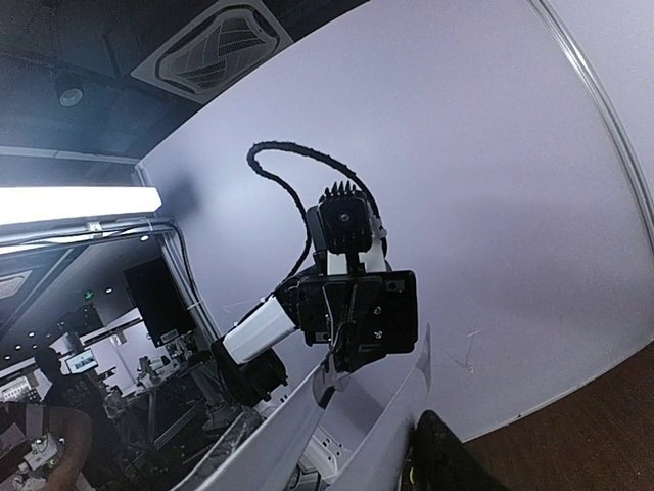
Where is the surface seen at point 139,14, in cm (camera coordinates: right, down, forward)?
(-106.4, -125.9, 141.8)

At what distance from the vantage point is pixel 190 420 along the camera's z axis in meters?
3.25

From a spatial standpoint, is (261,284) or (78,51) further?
(78,51)

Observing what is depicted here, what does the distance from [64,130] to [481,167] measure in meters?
2.60

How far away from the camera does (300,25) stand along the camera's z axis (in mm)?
2160

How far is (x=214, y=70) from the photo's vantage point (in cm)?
222.7

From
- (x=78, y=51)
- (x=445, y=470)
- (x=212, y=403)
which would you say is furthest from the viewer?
(x=78, y=51)

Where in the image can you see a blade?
[307,419]

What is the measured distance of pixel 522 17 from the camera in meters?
0.55

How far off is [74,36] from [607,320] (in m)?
2.48

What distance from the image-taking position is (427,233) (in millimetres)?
654

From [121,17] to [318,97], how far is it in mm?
1641

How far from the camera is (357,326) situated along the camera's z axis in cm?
23.4

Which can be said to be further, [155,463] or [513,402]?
[155,463]

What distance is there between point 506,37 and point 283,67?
47.9 centimetres

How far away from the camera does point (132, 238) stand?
25.09 inches

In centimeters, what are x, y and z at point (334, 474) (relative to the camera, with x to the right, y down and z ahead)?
(0.4, 38.1, 48.6)

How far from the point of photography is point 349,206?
25.1 centimetres
